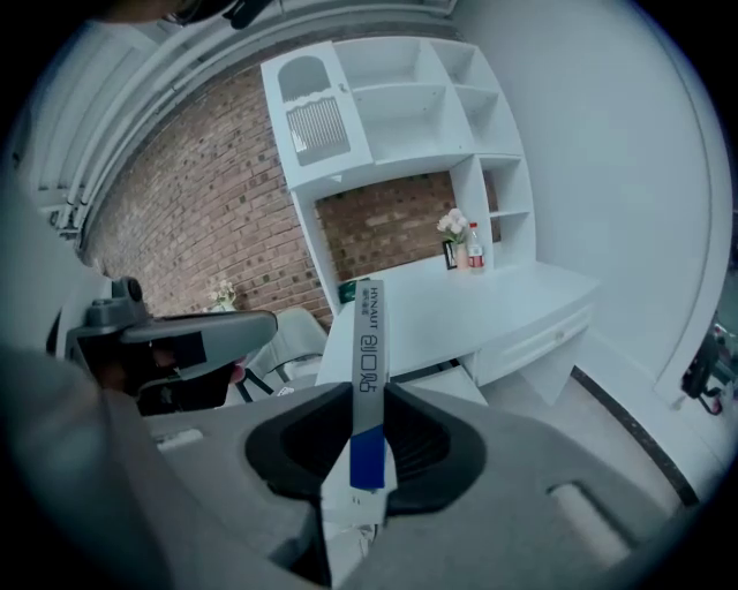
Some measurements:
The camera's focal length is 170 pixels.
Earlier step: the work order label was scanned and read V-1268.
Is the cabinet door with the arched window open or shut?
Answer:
The cabinet door is shut.
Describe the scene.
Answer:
A gripper holds a slim printed item in front of a white desk with a shelving unit above it. Flowers in a vase and a bottle with a red cap stand on the desk. There is a brick wall behind the desk and a plain pale wall to the right.
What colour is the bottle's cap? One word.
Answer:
Red
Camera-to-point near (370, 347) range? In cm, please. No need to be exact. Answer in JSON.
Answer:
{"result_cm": 11}
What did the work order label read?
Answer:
The work order label read V-1268.
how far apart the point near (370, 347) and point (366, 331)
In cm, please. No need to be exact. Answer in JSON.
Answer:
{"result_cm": 1}
